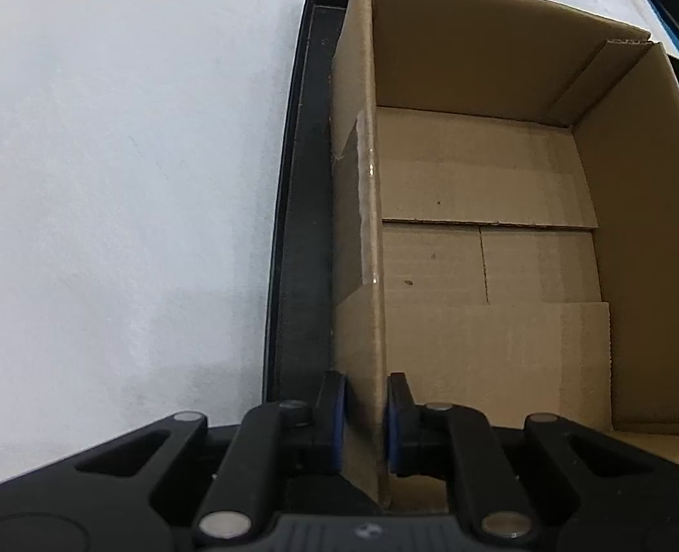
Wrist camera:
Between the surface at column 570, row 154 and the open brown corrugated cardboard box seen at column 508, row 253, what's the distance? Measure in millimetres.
Estimated: 76 mm.

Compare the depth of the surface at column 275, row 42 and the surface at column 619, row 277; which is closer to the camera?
I'd say the surface at column 619, row 277.

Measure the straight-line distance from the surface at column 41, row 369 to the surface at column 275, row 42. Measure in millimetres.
Looks like 227 mm.

